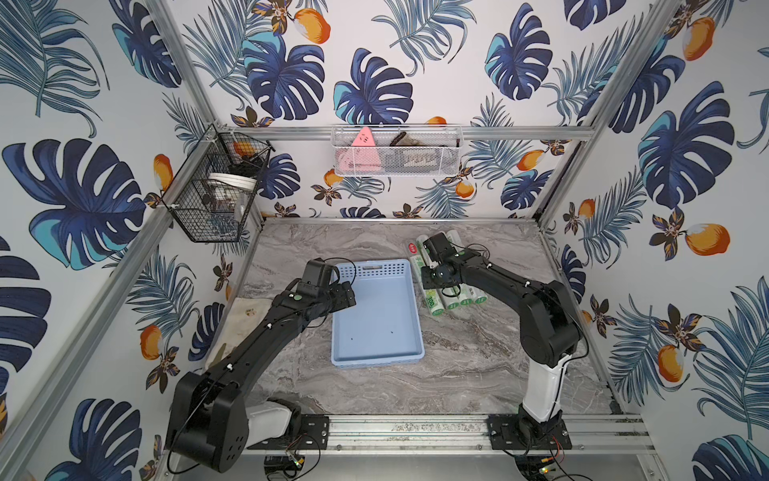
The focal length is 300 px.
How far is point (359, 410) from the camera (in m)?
0.80
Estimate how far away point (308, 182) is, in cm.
115.6
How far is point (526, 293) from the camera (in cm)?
54.4
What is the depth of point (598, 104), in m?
0.91
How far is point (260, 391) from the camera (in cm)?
82.4
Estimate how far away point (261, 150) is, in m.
0.95
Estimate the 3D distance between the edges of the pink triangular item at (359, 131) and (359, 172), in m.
0.12
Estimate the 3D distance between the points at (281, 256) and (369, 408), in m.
0.62
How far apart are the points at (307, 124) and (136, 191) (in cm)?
49.9
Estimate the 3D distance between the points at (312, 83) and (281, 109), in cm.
13.3
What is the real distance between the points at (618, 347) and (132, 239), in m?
1.28
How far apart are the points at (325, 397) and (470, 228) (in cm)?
82.0
